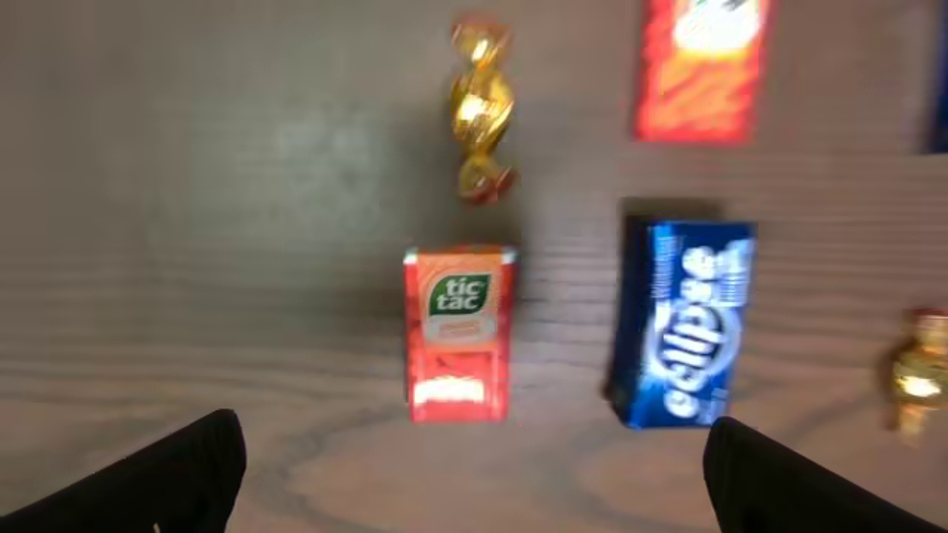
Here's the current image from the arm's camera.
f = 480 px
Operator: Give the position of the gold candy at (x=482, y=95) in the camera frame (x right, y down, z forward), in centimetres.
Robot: (0.6, -6.0, 16.7)
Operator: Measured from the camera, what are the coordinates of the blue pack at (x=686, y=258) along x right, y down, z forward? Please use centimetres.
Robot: (7.3, -0.3, 15.7)
